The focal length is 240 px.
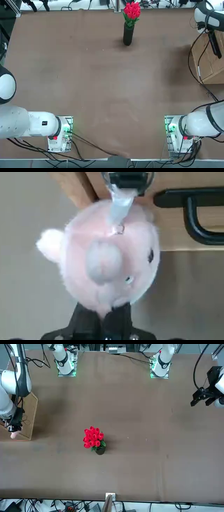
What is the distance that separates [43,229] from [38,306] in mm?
138

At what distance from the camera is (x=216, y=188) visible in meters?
0.142

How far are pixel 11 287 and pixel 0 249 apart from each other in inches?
2.91

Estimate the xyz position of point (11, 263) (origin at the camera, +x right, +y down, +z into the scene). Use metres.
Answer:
(-0.183, 0.014, 0.436)

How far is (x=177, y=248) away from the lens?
0.391 m

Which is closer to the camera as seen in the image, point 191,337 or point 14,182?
point 191,337

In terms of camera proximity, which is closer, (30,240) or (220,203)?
(220,203)

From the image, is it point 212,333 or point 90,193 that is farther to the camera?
point 212,333

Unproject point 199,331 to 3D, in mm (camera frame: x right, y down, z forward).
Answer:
(140, 121, 380)

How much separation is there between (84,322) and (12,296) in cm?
34.8

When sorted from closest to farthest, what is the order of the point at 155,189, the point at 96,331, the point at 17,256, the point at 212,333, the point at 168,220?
the point at 96,331, the point at 155,189, the point at 168,220, the point at 212,333, the point at 17,256

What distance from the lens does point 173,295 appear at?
0.392 meters

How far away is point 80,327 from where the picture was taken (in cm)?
11.8

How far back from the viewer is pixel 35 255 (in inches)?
17.03

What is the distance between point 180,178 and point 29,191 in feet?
1.274

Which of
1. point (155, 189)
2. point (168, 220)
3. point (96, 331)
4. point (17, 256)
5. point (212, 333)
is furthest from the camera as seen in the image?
point (17, 256)

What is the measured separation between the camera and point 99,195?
0.514ft

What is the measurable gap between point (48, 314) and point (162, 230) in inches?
10.25

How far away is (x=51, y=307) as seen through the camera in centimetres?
41.6

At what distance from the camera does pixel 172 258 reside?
40.0cm

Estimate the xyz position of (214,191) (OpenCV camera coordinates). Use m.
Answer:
(0.065, -0.040, 0.143)

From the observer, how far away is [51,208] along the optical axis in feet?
1.449

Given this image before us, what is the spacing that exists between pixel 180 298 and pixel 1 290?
0.314m
